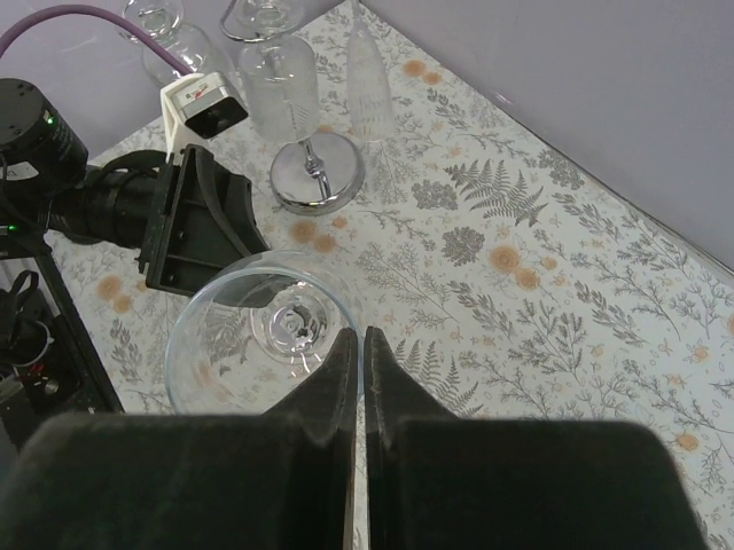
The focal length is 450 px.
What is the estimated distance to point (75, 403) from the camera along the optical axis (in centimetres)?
60.2

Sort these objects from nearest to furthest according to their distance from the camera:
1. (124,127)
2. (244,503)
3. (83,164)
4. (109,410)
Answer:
(244,503) → (83,164) → (109,410) → (124,127)

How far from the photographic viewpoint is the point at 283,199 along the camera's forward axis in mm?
676

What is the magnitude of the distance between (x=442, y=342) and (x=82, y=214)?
411 millimetres

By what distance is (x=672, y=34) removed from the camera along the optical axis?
45.2cm

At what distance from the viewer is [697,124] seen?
0.49m

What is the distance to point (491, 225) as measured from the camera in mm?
630

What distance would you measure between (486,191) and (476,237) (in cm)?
7.8

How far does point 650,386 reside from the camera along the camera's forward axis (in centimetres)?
51.9

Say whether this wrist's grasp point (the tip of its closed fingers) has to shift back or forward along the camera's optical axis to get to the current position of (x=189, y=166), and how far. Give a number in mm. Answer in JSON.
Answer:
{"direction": "forward", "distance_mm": 148}

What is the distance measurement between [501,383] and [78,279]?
633 mm

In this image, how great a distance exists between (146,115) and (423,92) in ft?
1.66

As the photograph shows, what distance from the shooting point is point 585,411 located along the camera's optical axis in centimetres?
51.7

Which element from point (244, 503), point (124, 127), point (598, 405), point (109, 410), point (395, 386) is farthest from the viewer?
point (124, 127)

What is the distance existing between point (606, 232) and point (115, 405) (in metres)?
0.70

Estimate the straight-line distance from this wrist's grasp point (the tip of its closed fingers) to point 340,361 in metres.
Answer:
0.04

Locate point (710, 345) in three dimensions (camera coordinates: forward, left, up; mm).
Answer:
(529, -408, -78)

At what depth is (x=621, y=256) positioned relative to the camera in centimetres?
58.8

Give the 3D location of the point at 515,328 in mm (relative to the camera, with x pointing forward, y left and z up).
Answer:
(567, -187, -61)

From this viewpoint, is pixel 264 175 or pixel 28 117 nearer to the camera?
pixel 28 117

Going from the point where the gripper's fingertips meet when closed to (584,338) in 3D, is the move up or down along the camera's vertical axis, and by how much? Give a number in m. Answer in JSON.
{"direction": "down", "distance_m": 0.053}

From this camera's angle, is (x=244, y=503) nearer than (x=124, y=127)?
Yes

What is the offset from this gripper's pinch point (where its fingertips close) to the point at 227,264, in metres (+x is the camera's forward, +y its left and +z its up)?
(0.151, 0.092, 0.030)

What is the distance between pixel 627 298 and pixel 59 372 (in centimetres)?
76.5

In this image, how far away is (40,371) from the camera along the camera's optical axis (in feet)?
2.04

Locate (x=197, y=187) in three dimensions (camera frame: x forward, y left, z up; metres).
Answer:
(0.302, 0.114, 0.062)
